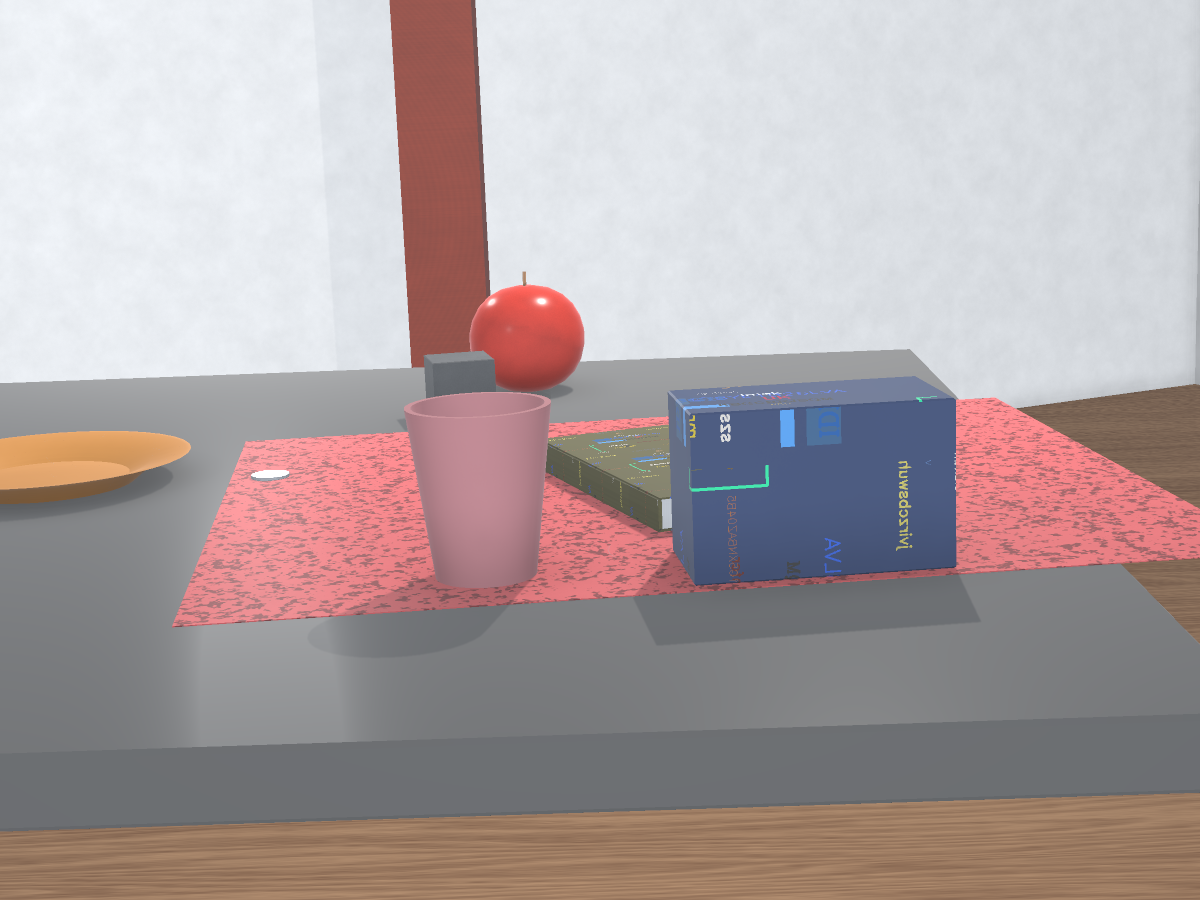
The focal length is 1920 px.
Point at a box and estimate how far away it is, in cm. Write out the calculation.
Pixel: (812, 479)
Opposite edges: (671, 488), (955, 472)
Apparent size = √((955 - 671)² + (488 - 472)²) = 284 px
True size ≈ 13.0 cm
Distance from the camera = focal length · true size / apparent size = 1920 · 13.0 / 284 = 87.9 cm
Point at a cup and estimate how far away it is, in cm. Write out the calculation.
Pixel: (481, 483)
Opposite edges: (419, 490), (543, 490)
Apparent size = 543 - 419 = 124 px
True size ≈ 5.6 cm
Distance from the camera = focal length · true size / apparent size = 1920 · 5.6 / 124 = 86.7 cm
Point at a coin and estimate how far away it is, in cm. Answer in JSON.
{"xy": [270, 475], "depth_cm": 113.1}
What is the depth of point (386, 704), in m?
0.722
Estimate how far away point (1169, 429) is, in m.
4.250
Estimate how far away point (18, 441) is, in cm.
120.7
